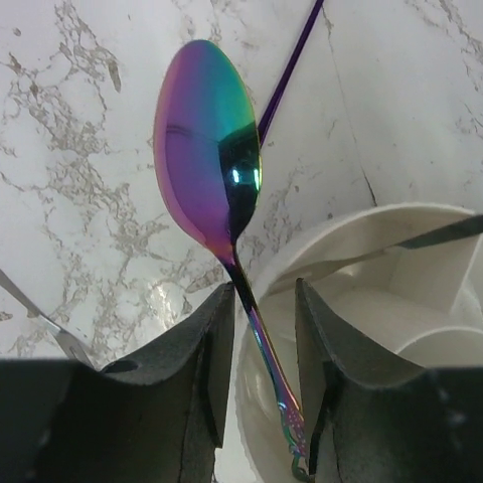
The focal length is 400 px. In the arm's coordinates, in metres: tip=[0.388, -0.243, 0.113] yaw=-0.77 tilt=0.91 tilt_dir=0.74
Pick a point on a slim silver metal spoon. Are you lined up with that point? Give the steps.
Slim silver metal spoon: pixel (71, 346)
Where the gripper would land if it went straight down: (255, 277)
Error right in the picture ≈ -0.112 m
Error up in the picture ≈ -0.041 m
Picture right, in the arm's axes = (cos(yaw), sin(yaw)) = (cos(-0.77), sin(-0.77)) = (0.718, -0.696)
Picture up, in the arm's axes = (-sin(yaw), cos(yaw)) = (0.696, 0.718)
Move = error right · picture right + error up · picture up = -0.112 · (0.718, -0.696) + (-0.041) · (0.696, 0.718) = (-0.109, 0.049) m
Goal = tip + move = (0.388, -0.243) + (-0.109, 0.049) = (0.279, -0.194) m
Distance to move = √((-0.109)² + 0.049²) = 0.120 m
Lined up (within 0.02 m)? 0.120 ≥ 0.02, so no
